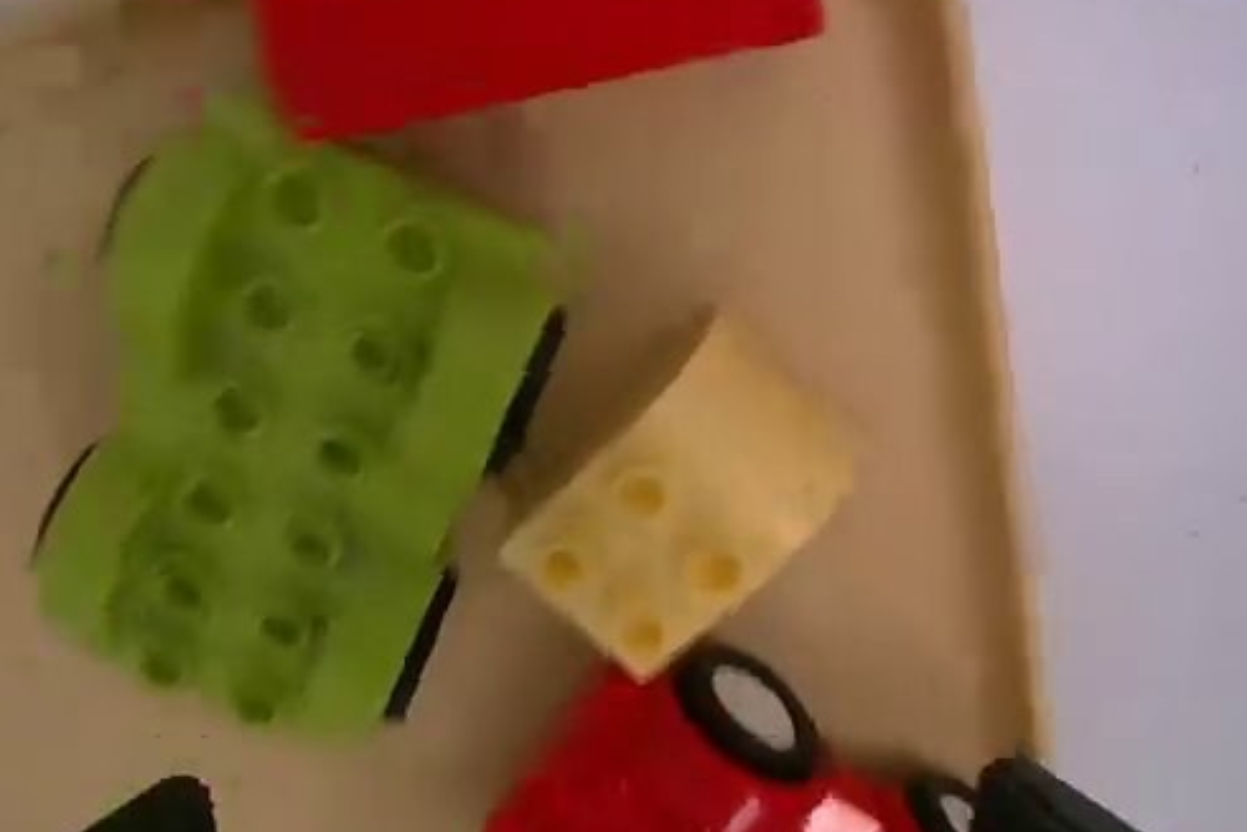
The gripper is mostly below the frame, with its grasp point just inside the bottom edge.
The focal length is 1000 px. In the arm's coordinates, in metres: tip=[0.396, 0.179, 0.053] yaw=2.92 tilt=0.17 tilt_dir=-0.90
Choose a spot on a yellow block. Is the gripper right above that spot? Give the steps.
Yellow block: at (683, 499)
Spot straight below the gripper: (644, 569)
Offset right in the image ≈ 0.006 m
Offset up in the image ≈ 0.012 m
Image right, in the arm's axes = (cos(yaw), sin(yaw)) = (cos(2.92), sin(2.92)) = (-0.976, 0.220)
Image up, in the arm's axes = (-sin(yaw), cos(yaw)) = (-0.220, -0.976)
Move = offset right × image right + offset up × image up = 0.006 × (-0.976, 0.220) + 0.012 × (-0.220, -0.976) = (-0.008, -0.010) m
Goal = tip + move = (0.396, 0.179) + (-0.008, -0.010) = (0.388, 0.169) m
Distance to move = √((-0.008)² + (-0.010)²) = 0.013 m
Lined up (within 0.02 m)? 0.013 < 0.02, so yes
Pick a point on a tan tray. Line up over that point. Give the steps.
Tan tray: at (988, 352)
Spot straight below the gripper: (644, 569)
Offset right in the image ≈ 0.050 m
Offset up in the image ≈ 0.029 m
Image right, in the arm's axes = (cos(yaw), sin(yaw)) = (cos(2.92), sin(2.92)) = (-0.976, 0.220)
Image up, in the arm's axes = (-sin(yaw), cos(yaw)) = (-0.220, -0.976)
Move = offset right × image right + offset up × image up = 0.050 × (-0.976, 0.220) + 0.029 × (-0.220, -0.976) = (-0.055, -0.017) m
Goal = tip + move = (0.396, 0.179) + (-0.055, -0.017) = (0.341, 0.162) m
Distance to move = √((-0.055)² + (-0.017)²) = 0.058 m
Lined up before the move (within 0.02 m)? 0.058 ≥ 0.02, so no
